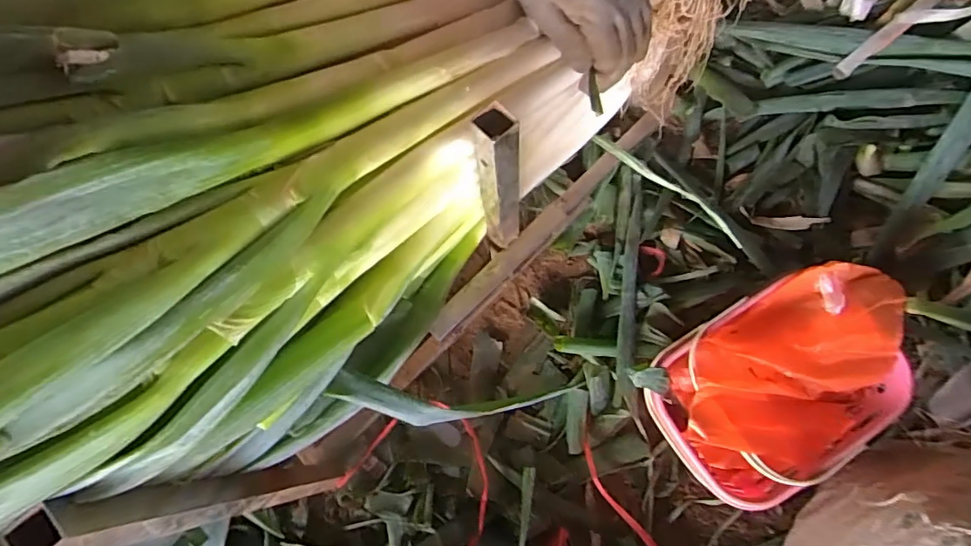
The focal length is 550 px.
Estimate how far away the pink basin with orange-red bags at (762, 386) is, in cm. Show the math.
Edge pixels: (669, 446), (906, 296)
Actual size ≈ 34.3 cm
Size in the image = √((906 − 669)² + (446 − 296)²) = 280 px
Depth = focal length × actual size ÷ size in the image = 550 × 34.3 ÷ 280 = 67.4 cm
